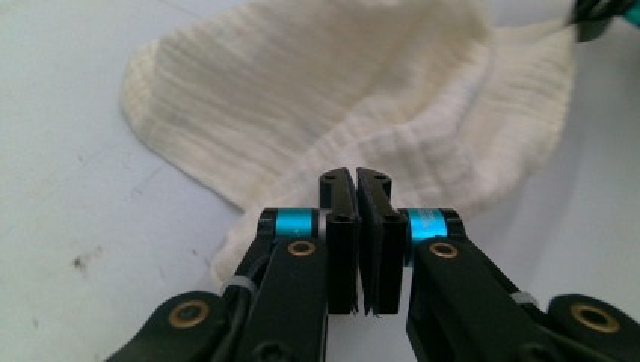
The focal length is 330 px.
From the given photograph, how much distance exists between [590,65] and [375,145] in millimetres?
226

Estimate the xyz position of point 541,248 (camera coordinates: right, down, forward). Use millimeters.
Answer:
(118, 36, 174)

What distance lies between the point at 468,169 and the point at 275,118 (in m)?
0.103

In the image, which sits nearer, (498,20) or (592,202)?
(592,202)

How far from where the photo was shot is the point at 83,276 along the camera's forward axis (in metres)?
0.150

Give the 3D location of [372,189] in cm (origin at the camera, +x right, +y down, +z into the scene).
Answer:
(1.5, 0.2, 9.3)

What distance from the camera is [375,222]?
80mm

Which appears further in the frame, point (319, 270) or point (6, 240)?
point (6, 240)

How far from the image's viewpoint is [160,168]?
0.589 ft

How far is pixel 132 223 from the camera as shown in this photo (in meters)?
0.163

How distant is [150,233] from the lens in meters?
0.162

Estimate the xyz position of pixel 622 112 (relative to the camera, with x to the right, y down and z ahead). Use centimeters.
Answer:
(21.0, -4.8, 22.6)

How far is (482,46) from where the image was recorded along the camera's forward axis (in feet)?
0.500

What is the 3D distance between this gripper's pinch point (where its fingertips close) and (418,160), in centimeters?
3.4

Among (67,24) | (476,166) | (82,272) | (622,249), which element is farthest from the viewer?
(67,24)

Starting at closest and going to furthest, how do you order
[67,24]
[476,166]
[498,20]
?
[476,166] < [67,24] < [498,20]

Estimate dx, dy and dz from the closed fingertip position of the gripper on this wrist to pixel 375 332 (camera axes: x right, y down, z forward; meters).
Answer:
(0.015, 0.061, 0.035)

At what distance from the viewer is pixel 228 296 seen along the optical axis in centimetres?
6.4

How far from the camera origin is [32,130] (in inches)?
7.28

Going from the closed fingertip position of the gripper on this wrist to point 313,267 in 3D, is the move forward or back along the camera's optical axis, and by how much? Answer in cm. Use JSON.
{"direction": "back", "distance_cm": 4.7}

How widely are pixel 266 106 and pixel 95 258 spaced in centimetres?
11.2

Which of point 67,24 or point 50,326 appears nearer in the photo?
point 50,326

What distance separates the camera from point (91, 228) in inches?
6.33

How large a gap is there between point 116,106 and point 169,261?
0.106 metres

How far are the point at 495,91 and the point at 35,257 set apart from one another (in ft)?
0.761

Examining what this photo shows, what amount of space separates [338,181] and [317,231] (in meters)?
0.019

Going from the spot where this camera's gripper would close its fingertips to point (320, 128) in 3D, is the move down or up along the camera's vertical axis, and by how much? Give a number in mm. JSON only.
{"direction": "up", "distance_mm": 35}
